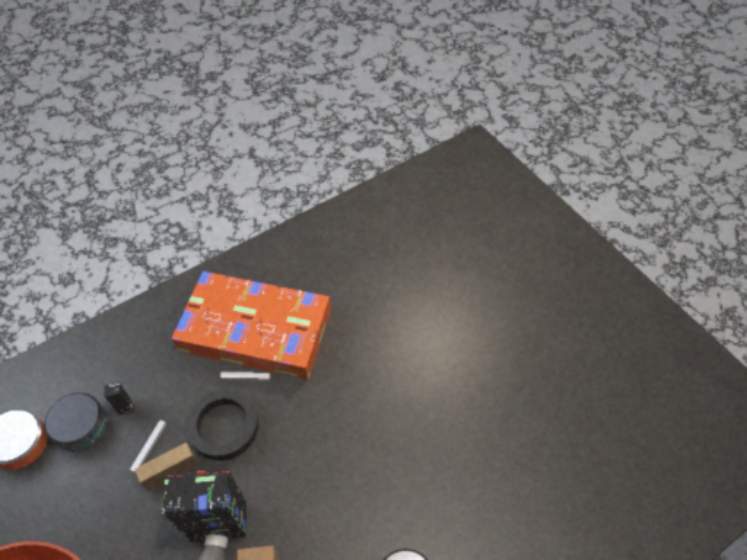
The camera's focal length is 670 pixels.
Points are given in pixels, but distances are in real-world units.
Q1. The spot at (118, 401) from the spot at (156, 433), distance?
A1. 75mm.

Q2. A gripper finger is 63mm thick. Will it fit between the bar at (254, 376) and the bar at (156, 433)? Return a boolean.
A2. True

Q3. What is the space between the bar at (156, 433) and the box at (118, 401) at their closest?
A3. 50mm.

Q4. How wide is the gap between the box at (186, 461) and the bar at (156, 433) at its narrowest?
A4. 12mm.

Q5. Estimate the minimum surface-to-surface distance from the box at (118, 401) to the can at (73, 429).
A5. 17mm.

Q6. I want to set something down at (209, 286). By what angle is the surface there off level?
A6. 0 degrees.

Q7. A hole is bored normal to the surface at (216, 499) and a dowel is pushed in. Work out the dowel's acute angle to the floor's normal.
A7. 1 degree.

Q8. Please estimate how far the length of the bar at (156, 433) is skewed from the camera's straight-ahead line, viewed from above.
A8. 22 degrees.

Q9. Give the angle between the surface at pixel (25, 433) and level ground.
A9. 0 degrees.

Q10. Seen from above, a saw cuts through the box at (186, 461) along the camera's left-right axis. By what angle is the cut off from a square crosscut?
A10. 60 degrees.

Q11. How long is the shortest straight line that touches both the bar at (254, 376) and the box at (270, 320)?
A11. 8mm.

